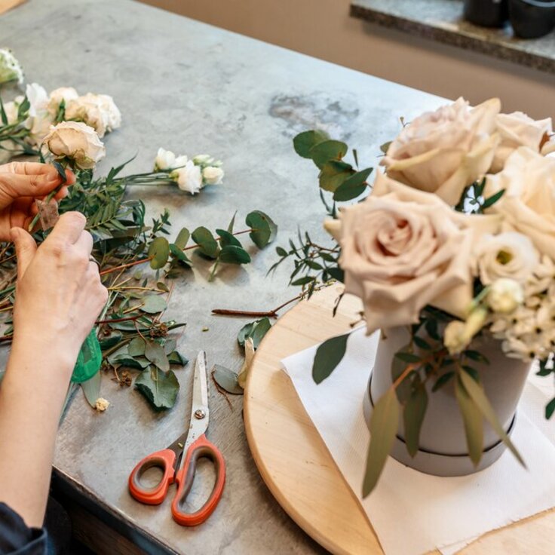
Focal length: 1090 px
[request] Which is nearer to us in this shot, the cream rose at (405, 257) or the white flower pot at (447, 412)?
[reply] the cream rose
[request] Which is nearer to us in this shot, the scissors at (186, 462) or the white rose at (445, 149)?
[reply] the white rose
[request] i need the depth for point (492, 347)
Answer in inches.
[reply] about 36.2 in
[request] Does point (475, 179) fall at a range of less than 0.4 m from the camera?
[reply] no
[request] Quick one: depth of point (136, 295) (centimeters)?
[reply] about 129.1 cm
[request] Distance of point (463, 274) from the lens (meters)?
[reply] about 0.822 m
